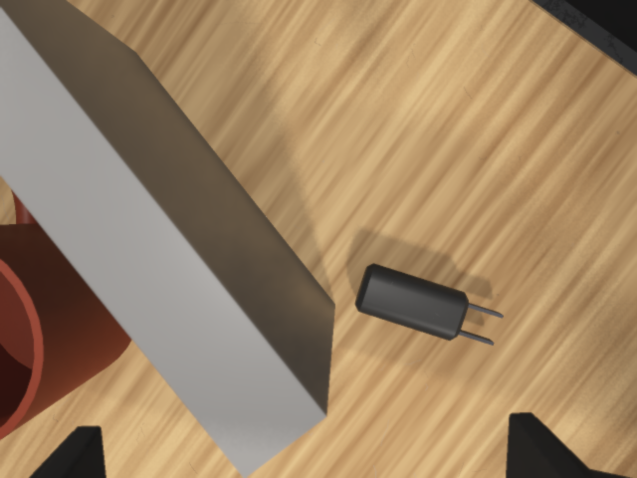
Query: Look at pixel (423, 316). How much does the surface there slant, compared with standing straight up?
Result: Approx. 88°
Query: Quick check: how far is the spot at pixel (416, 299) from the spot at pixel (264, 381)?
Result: Approx. 12cm
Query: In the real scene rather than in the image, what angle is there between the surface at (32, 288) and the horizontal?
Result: Approx. 89°
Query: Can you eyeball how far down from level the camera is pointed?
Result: Approx. 85°
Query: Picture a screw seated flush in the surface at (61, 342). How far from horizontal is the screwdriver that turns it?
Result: Approx. 0°
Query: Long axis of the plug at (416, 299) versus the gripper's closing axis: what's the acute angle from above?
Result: Approx. 19°
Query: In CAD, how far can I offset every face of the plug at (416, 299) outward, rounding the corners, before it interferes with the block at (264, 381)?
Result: Approx. 1cm
